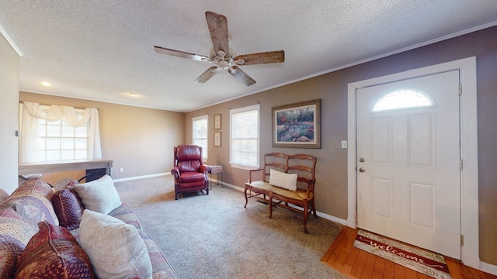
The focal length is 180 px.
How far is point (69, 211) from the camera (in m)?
1.515
